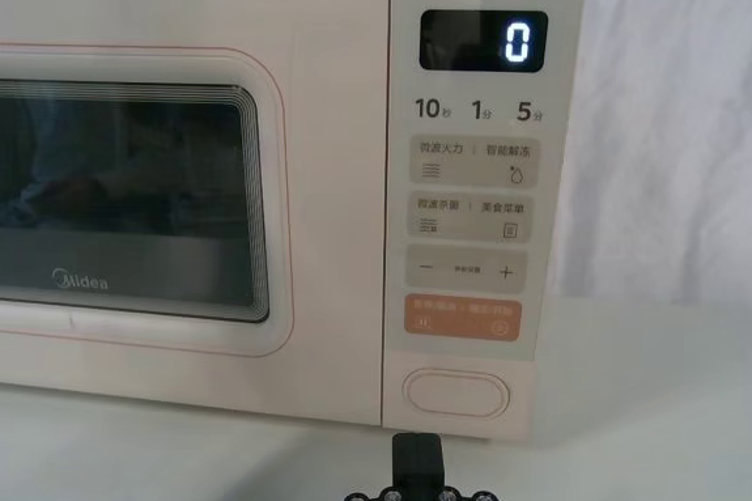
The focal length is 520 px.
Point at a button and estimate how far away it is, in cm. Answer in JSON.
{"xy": [457, 391], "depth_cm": 28.1}
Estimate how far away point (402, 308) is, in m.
0.27
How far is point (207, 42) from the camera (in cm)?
23.5
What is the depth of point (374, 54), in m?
0.23
